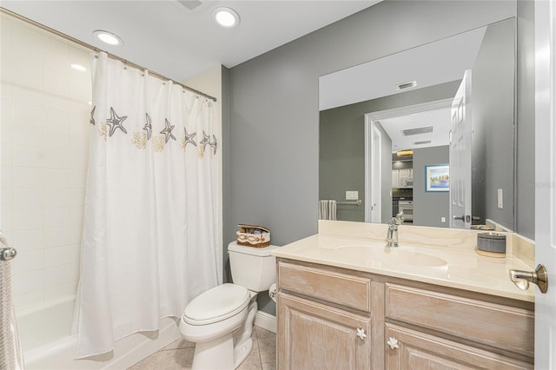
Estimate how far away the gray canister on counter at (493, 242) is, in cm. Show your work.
Edge pixels: (476, 240), (506, 244)
Actual span ≈ 14.2 cm
Apparent span = sqrt((506 - 476)^2 + (244 - 240)^2) = 30 px
Focal length ≈ 240 px
Distance = focal length * actual span / apparent span = 240 * 14.2 / 30 = 113.6 cm
